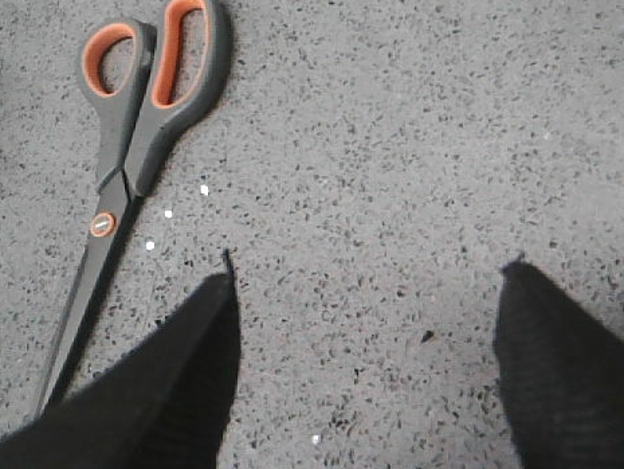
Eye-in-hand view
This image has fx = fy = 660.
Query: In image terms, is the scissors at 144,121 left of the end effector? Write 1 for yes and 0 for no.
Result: 1
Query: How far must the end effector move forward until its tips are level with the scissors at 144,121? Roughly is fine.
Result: 18cm
